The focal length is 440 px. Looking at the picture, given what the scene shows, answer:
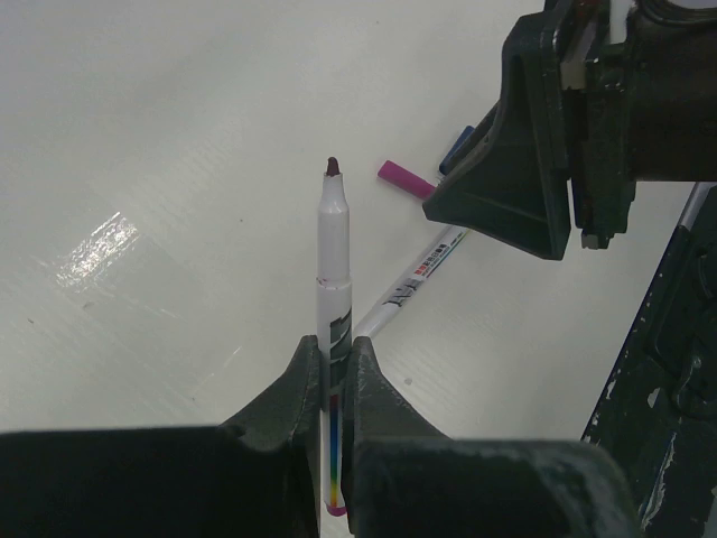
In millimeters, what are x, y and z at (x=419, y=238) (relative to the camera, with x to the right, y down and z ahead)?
(37, -23, 288)

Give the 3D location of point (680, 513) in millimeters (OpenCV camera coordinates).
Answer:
(222, 169, 302)

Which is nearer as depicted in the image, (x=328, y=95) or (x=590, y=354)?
(x=328, y=95)

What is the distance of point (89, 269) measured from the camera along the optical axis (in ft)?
0.715

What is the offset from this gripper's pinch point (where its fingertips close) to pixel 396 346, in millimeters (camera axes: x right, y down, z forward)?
(27, 20, 117)

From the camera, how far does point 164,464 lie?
0.106 feet

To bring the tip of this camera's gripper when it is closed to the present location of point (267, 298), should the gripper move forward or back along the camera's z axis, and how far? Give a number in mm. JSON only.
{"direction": "forward", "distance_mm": 97}

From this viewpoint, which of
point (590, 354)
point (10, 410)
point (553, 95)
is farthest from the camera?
point (590, 354)

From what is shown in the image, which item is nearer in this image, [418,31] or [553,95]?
[553,95]

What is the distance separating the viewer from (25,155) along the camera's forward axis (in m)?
0.220

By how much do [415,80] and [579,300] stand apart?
20.4cm

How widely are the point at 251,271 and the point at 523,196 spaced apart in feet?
0.486

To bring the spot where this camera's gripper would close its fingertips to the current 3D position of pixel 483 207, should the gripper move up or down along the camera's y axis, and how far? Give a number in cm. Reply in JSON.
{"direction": "up", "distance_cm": 5.7}

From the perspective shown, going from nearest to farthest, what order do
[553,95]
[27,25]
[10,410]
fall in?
[553,95], [10,410], [27,25]

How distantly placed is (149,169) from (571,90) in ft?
0.692

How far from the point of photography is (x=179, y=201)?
0.791 feet

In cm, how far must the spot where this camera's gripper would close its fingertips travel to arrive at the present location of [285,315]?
10.4

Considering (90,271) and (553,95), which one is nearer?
(553,95)

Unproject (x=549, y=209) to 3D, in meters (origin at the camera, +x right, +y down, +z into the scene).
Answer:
(0.076, -0.026, 0.179)

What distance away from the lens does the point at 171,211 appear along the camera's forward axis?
0.239m

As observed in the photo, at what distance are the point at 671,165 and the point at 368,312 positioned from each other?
166 mm

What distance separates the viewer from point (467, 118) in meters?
0.327

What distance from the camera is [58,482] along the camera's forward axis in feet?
0.102

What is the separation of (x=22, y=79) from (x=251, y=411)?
0.249 meters

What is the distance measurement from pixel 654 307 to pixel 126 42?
0.416 metres

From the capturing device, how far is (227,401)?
0.226m

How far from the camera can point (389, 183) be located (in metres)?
0.290
